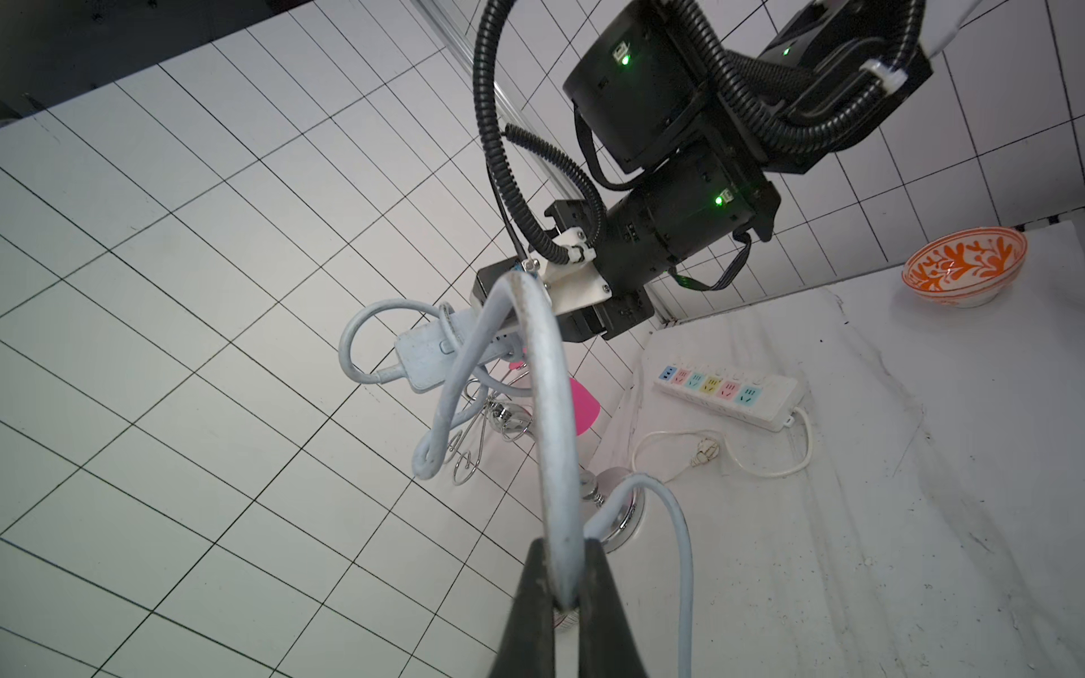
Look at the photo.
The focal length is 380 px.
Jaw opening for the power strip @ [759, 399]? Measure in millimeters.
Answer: Looks like 74 mm.
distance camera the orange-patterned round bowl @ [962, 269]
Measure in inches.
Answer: Somewhere near 19.8 in.
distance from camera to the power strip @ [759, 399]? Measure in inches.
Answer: Maybe 22.7 in.
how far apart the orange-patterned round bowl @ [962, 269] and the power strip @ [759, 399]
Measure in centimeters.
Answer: Looks like 29.7 cm.
